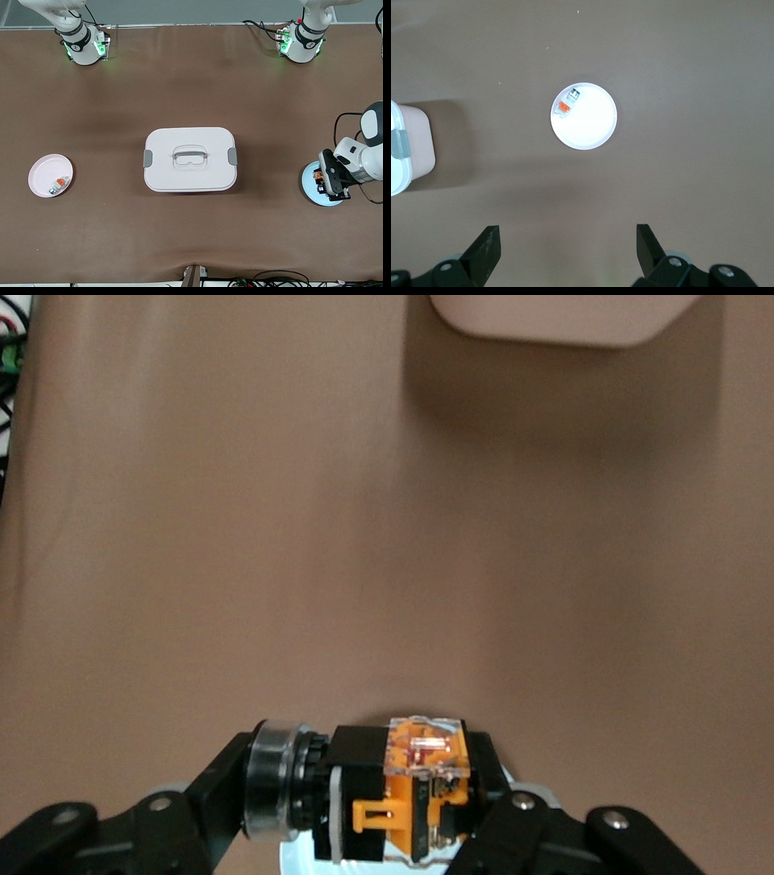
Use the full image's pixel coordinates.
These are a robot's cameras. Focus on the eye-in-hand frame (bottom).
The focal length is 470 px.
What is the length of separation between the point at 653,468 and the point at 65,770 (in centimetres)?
51.8

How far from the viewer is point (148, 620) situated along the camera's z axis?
36.3cm

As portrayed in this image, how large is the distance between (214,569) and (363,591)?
0.118m

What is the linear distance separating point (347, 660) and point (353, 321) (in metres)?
0.274

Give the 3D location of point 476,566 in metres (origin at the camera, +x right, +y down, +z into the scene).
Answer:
(0.067, -0.019, 0.368)

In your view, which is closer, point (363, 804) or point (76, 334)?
point (363, 804)

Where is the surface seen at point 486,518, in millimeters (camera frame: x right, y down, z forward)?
(75, -57, 370)

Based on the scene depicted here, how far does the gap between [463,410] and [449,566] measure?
0.126 m

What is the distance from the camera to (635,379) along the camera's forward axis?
1.236ft

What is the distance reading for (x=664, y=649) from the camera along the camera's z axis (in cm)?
36.5

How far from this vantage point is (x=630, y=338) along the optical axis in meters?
0.363

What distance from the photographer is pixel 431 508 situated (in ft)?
1.214

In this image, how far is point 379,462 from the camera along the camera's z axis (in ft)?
1.220

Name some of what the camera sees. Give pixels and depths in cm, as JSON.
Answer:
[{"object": "switch", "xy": [404, 790], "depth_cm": 12.2}]

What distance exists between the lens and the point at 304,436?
1.222ft

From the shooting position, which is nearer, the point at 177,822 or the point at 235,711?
the point at 177,822

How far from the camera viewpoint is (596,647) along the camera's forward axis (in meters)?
0.364
